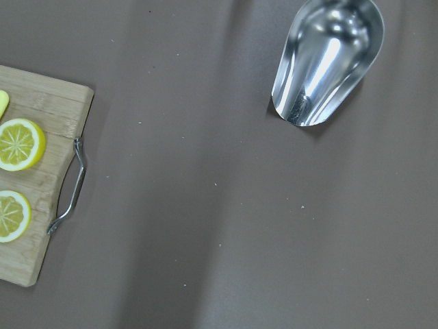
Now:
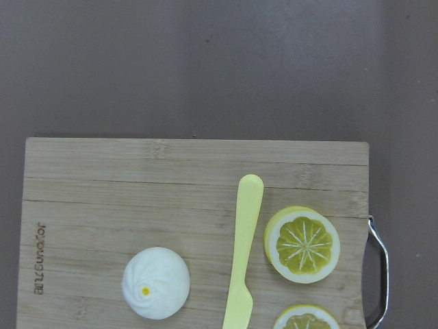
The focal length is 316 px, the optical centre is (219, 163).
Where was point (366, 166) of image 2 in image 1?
[81, 102]
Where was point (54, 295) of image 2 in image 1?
out of view
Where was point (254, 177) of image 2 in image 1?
[3, 92]
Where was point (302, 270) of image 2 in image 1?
[9, 161]
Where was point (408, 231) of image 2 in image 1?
[106, 158]
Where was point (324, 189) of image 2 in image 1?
[49, 112]
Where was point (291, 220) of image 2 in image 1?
[12, 124]
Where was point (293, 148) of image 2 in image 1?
[38, 80]
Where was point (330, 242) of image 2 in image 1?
[32, 145]
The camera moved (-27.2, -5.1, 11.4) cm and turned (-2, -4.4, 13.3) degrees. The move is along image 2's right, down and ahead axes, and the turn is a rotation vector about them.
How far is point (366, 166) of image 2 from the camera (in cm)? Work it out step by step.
Match in image 1: (81, 102)
Lens distortion: small
Corrected for the turn = (81, 102) rotated by (2, 4.4, -13.3) degrees = (97, 123)
Disparity in x = 97 − 366 = -269 px
Pixels from centre = 97 − 219 = -122 px
Depth = (focal length × move right − pixels from centre × move ahead) / disparity = (316 × (-27.2) − (-122) × 11.4) / (-269) = (-8595.2 − (-1390.8)) / (-269) = -7204.4 / (-269) = 26.8 cm
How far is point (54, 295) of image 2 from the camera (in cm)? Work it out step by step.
Match in image 1: out of view, so can't triangulate
Estimated depth ≈ 30.4 cm
